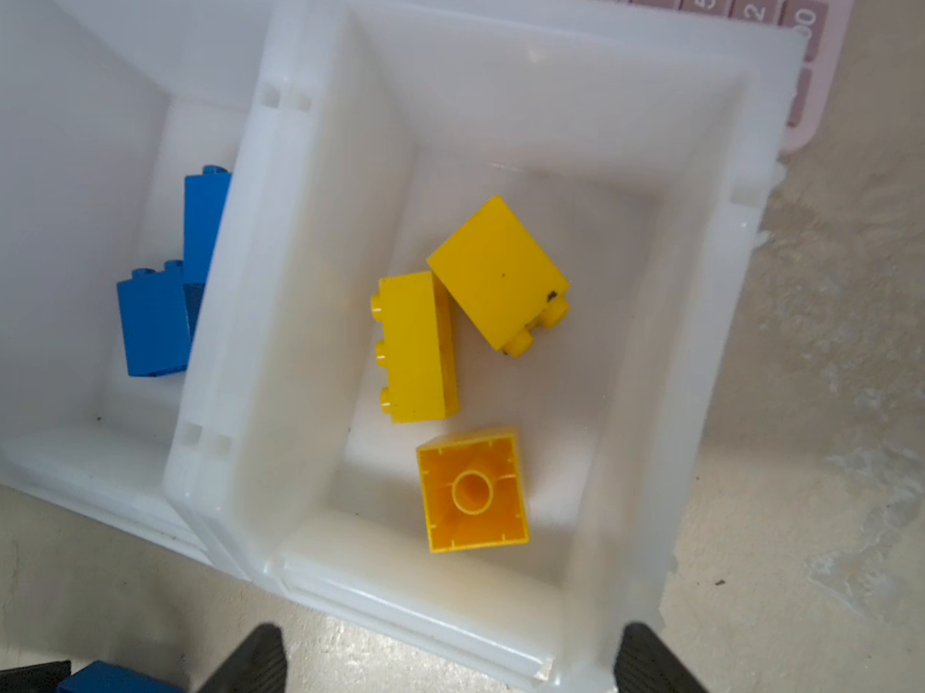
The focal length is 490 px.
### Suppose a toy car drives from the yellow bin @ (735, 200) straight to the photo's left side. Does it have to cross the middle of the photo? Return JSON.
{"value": "yes"}

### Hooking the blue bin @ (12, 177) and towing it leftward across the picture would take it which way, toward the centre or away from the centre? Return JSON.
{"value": "away from the centre"}

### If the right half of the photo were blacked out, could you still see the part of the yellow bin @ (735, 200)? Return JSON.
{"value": "no"}

